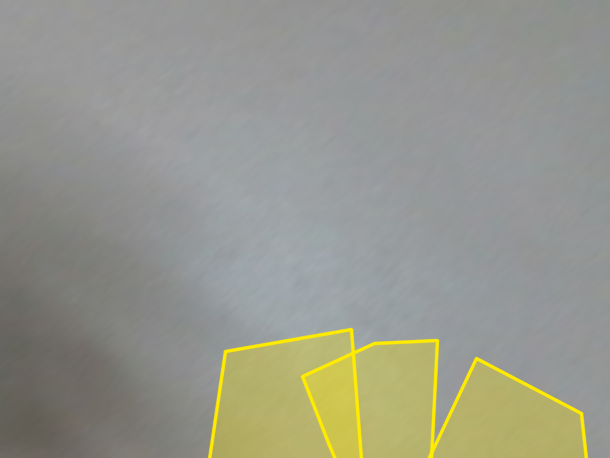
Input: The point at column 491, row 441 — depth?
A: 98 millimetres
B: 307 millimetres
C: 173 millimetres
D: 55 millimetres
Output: B
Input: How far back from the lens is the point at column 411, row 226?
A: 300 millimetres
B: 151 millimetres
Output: A
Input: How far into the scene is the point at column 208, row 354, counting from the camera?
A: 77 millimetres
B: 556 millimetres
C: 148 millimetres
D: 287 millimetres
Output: D
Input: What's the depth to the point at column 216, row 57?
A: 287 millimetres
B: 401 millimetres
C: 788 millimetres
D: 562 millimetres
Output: A
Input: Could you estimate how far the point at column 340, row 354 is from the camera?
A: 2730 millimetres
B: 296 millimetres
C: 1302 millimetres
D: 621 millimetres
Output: B
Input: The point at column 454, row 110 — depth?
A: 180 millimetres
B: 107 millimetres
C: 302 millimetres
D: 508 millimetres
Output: C
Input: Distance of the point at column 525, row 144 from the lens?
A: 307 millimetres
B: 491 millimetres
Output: A
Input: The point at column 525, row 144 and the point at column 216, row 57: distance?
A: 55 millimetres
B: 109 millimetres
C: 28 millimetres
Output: B
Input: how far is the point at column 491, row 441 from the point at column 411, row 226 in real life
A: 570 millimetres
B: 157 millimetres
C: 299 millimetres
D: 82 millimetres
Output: D
